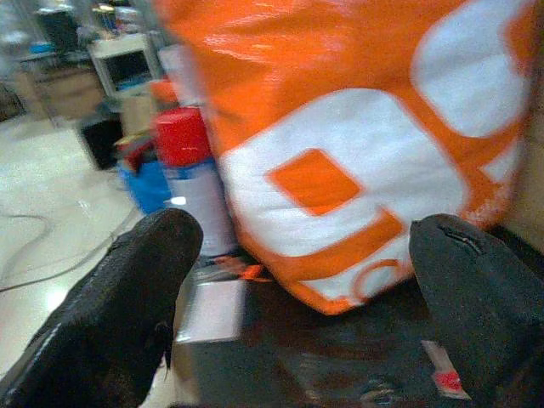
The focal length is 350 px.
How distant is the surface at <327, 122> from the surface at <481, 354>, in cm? about 20.8 cm
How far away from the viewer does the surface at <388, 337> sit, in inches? about 12.7 in
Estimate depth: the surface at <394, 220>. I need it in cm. about 30.5 cm
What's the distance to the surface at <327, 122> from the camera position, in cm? about 25.6 cm
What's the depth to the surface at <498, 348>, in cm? about 6.3 cm
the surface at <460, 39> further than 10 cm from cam yep
